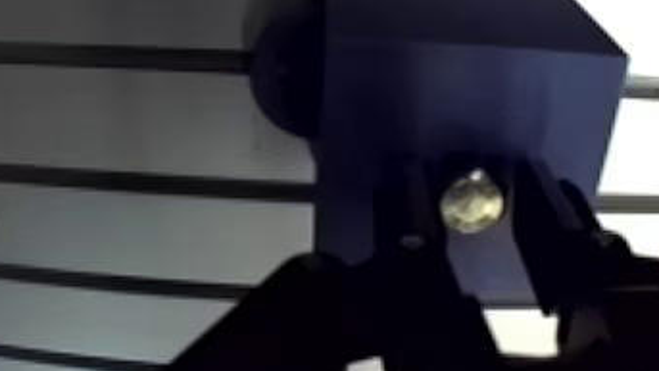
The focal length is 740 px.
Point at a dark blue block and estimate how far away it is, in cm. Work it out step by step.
Location: (473, 68)
Endpoints: (321, 110), (611, 124)
Size in pixels = √((611 - 321)² + (124 - 110)²) = 290 px
Actual size ≈ 7.3 cm
Distance from the camera = focal length × actual size / size in pixels = 740 × 7.3 / 290 = 18.6 cm
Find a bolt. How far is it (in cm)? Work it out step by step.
Location: (473, 204)
Endpoints: (457, 181), (485, 228)
Size in pixels = √((485 - 457)² + (228 - 181)²) = 55 px
Actual size ≈ 1.4 cm
Distance from the camera = focal length × actual size / size in pixels = 740 × 1.4 / 55 = 18.8 cm
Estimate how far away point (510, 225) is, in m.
0.188
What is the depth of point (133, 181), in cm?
26.9
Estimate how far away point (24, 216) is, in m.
0.272
